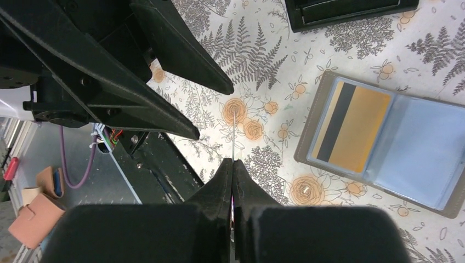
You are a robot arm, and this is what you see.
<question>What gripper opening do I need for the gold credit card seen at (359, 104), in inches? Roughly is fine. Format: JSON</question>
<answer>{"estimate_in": 2}</answer>
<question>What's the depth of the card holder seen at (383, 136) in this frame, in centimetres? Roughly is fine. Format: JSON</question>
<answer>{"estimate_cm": 24}</answer>
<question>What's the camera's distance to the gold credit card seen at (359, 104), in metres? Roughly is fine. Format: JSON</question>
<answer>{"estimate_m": 0.24}</answer>
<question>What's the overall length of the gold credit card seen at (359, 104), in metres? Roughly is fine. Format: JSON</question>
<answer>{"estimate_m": 0.09}</answer>
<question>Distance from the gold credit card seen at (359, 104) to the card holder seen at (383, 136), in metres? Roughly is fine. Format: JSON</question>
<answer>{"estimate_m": 0.04}</answer>
